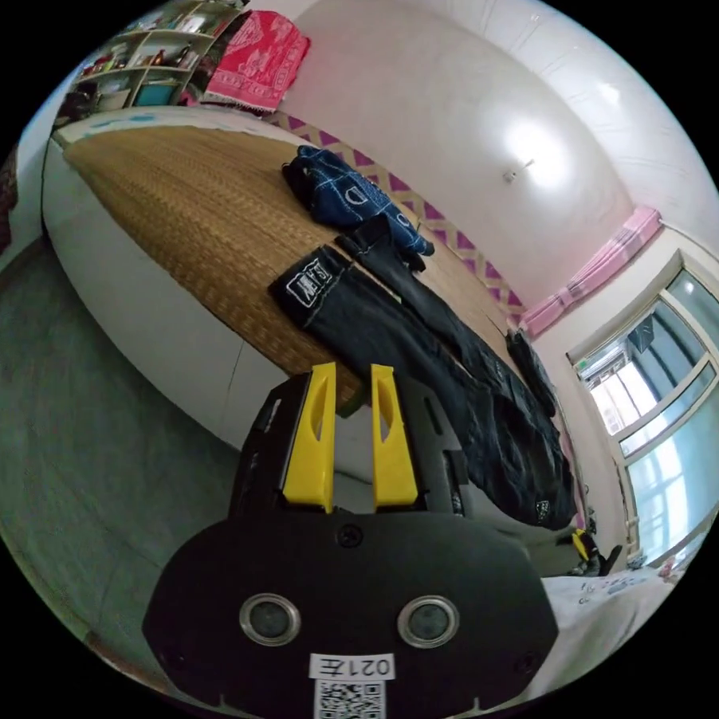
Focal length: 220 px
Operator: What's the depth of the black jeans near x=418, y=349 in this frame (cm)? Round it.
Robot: 31
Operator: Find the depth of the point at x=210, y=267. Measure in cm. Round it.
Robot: 20
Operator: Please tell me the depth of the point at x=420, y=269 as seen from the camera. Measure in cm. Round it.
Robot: 61
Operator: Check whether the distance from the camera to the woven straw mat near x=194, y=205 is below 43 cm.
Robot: Yep
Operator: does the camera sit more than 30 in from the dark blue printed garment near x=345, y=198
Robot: Nope
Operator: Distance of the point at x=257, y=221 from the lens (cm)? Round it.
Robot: 27
